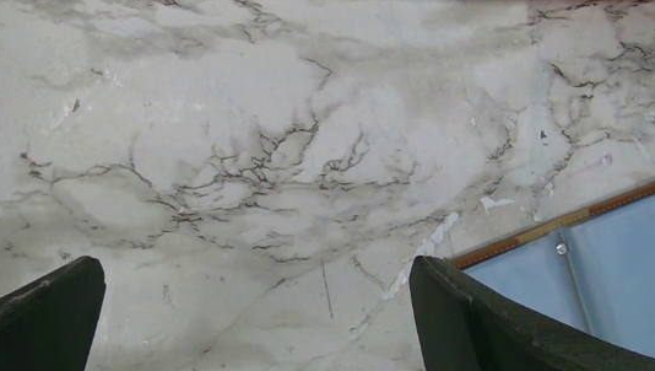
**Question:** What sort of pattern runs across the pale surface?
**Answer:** It has a marble-like pattern of dark, branching veins.

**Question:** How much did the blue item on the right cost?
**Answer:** Can't tell from the photo.

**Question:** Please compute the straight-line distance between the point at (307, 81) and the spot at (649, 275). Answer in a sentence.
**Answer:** A straight line from the point at (307, 81) to the spot at (649, 275) would be 210 mm long.

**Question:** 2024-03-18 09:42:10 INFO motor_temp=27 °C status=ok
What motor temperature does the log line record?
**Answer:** The log line records a motor temperature of 27 °C.

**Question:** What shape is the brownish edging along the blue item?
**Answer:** It is a long, narrow, straight strip.

